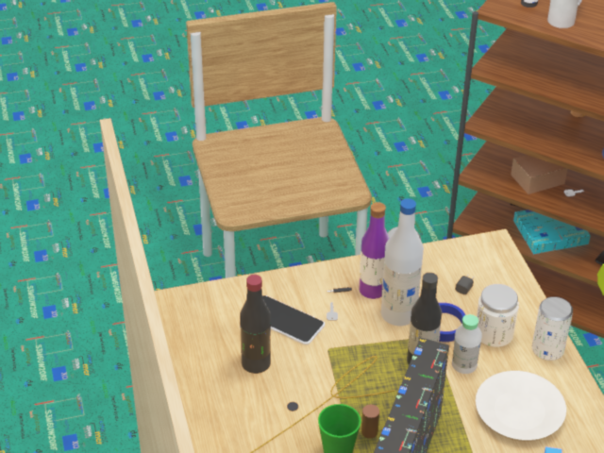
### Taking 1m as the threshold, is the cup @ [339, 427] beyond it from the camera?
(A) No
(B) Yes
(B)

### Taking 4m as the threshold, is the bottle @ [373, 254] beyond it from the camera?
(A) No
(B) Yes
(A)

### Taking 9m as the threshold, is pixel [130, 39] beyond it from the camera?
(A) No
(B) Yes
(A)

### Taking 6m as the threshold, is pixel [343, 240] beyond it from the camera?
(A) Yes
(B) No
(B)

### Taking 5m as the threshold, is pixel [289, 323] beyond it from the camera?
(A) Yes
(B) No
(B)

